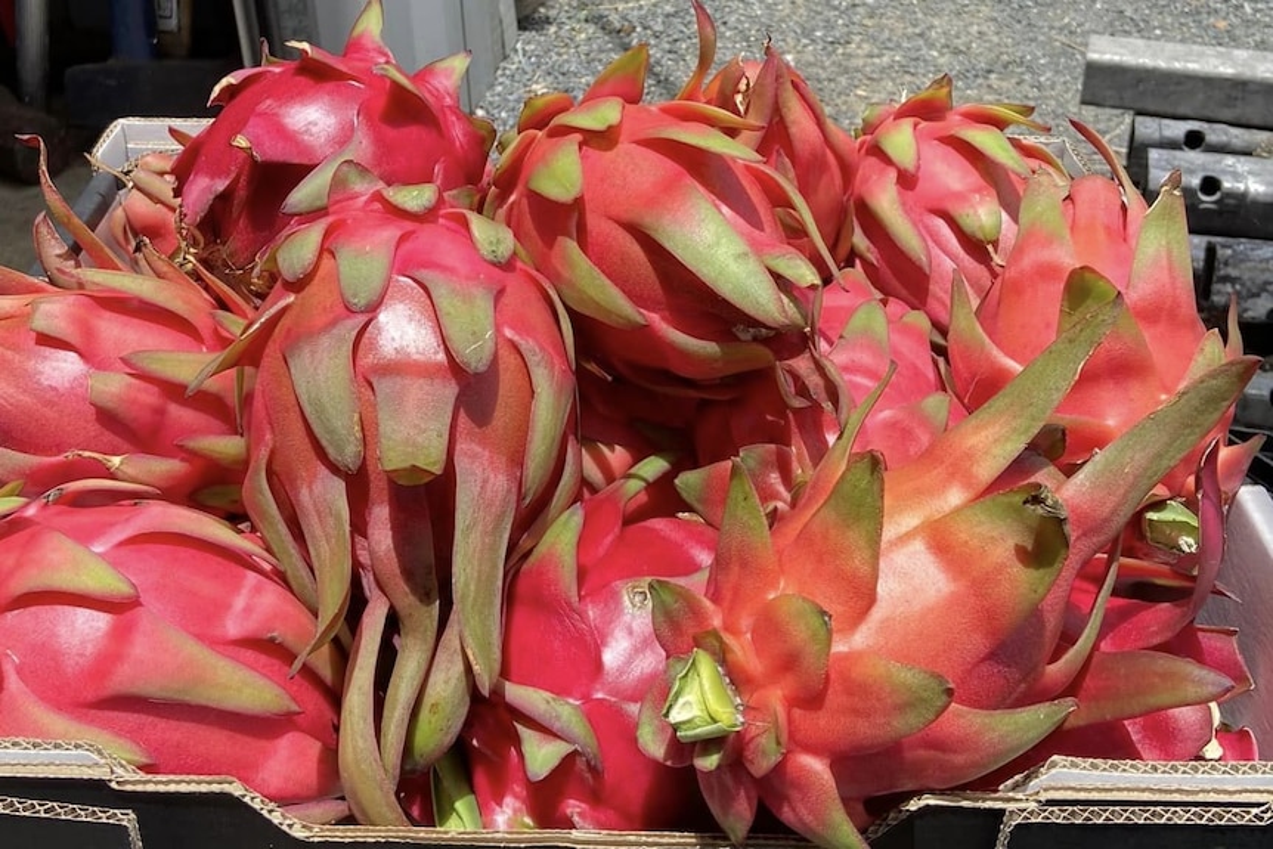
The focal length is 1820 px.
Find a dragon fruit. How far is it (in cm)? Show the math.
Pixel: (405, 451)
Edges: (400, 189), (405, 818)
Apparent size = √((405 − 400)² + (818 − 189)²) = 629 px
True size ≈ 17.0 cm
Distance = focal length × true size ÷ apparent size = 1820 × 17.0 ÷ 629 = 49.2 cm
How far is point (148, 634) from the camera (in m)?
0.49
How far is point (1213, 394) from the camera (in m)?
0.46
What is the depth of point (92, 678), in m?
0.49
